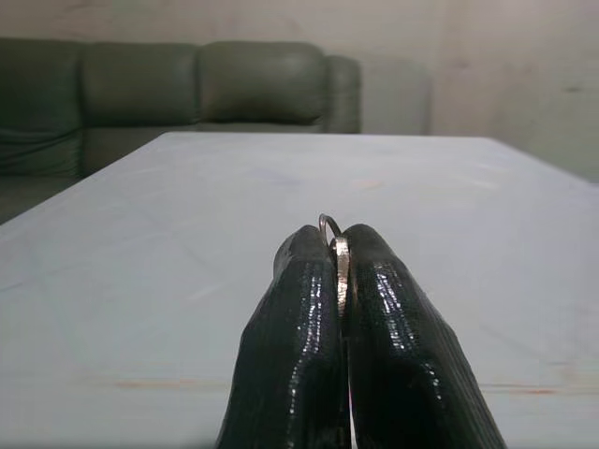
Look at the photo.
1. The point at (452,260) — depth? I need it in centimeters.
33.0 cm
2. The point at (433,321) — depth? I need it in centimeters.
6.3 cm
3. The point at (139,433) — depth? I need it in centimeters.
17.7 cm
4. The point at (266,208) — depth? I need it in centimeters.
43.7 cm
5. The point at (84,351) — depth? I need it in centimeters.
22.2 cm
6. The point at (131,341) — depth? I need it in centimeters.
23.0 cm
